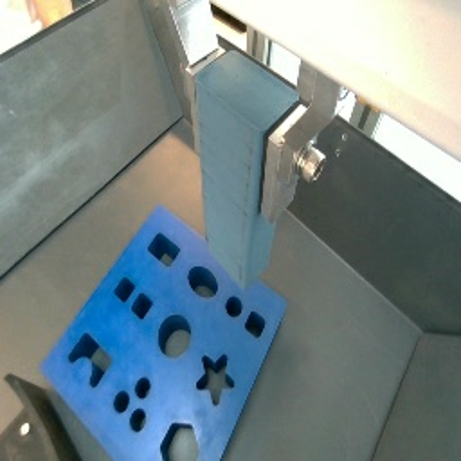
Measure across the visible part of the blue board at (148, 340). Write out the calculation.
Actual span ≈ 22.7 cm
Endpoints: (91, 299), (242, 409)
Apparent span = √((242 − 91)² + (409 − 299)²) = 187 px
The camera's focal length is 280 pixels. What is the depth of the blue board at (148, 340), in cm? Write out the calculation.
Depth = focal length × actual span / apparent span = 280 × 22.7 / 187 = 34.0 cm
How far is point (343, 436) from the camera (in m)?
0.356
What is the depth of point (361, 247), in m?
0.429
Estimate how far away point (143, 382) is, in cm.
34.8
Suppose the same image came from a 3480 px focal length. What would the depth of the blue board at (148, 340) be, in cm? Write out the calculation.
Depth = focal length × actual span / apparent span = 3480 × 22.7 / 187 = 422.4 cm
